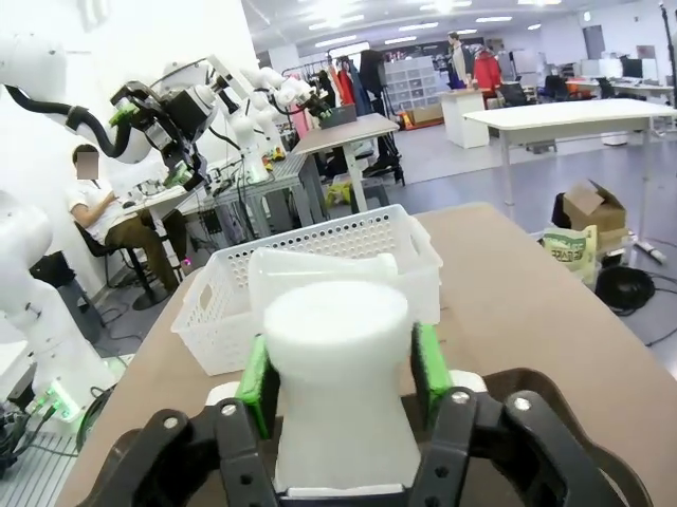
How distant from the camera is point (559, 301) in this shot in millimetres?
373

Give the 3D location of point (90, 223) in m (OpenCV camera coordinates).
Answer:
(-1.789, -0.293, 2.351)

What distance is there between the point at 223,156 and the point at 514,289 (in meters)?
2.474

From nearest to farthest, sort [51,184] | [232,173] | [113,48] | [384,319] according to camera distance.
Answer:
[384,319] → [232,173] → [51,184] → [113,48]

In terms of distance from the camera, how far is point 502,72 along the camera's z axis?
5.714m

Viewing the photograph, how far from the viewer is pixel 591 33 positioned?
4.914m

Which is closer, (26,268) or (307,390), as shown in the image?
(307,390)

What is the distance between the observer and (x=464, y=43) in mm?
5503

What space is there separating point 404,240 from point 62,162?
139.87 inches

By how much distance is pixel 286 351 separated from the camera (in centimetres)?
12.1

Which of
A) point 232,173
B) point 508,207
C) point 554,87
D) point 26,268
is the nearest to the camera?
point 26,268

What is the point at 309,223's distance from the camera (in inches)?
89.91

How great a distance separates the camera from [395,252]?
0.557 m

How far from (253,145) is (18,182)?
6.646 feet

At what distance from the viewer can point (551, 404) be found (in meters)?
0.237

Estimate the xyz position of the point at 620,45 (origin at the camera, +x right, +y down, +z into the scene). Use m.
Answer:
(4.757, -3.701, 4.462)

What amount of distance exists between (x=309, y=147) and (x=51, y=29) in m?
3.401

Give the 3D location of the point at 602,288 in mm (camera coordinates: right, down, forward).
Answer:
(1328, 125, 1624)

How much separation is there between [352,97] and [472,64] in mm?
3003

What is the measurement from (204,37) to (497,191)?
11.613 feet

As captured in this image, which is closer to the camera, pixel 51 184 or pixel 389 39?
pixel 51 184

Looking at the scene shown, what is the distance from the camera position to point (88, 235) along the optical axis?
98.70 inches

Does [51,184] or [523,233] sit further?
[51,184]
